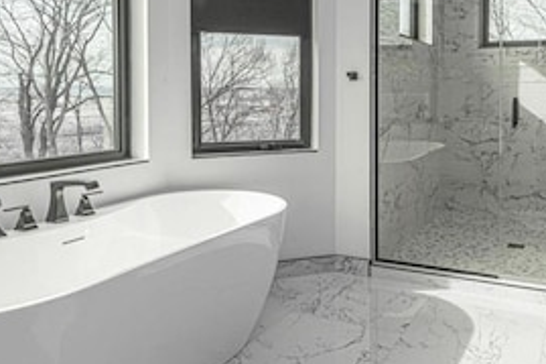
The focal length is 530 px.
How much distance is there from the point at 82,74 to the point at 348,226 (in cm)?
166

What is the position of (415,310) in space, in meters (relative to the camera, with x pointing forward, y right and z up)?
(2.68, 0.73, -0.63)

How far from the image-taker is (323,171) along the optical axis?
3170 mm

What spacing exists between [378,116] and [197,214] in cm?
119

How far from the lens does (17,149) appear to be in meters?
2.54

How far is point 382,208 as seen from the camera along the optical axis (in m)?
3.22

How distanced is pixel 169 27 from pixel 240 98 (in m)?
0.56

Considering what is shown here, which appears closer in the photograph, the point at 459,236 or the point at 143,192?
the point at 143,192

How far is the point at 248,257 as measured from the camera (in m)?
2.15

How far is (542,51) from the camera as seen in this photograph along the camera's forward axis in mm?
3348

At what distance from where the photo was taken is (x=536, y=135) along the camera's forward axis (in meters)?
3.49

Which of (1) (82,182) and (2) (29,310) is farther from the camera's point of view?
(1) (82,182)

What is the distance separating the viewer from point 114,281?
1.64 metres

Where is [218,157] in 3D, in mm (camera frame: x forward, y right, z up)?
(3058, -276, 157)

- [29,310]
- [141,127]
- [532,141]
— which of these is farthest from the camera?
[532,141]

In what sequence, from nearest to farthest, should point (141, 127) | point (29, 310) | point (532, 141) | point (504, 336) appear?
point (29, 310) < point (504, 336) < point (141, 127) < point (532, 141)

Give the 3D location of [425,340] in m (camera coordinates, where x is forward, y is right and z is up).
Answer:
(2.37, 0.69, -0.69)

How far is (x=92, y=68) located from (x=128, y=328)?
4.99ft

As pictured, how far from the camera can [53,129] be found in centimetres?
267

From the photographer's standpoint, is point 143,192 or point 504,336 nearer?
point 504,336

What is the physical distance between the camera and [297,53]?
122 inches

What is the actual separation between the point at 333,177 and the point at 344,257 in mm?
475

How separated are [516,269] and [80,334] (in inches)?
92.9
